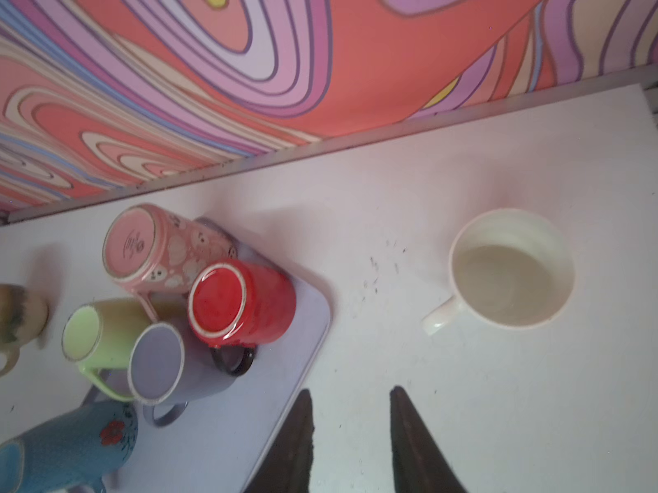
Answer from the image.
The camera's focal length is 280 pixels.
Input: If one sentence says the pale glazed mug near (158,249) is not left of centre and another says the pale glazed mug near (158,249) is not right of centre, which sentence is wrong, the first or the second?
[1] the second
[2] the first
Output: [2] the first
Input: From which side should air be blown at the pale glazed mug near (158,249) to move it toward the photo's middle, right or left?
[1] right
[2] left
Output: [2] left
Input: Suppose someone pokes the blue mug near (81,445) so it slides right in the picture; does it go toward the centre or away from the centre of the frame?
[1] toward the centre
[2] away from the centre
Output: [1] toward the centre
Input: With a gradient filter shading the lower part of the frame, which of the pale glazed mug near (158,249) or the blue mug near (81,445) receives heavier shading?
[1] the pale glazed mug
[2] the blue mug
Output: [2] the blue mug
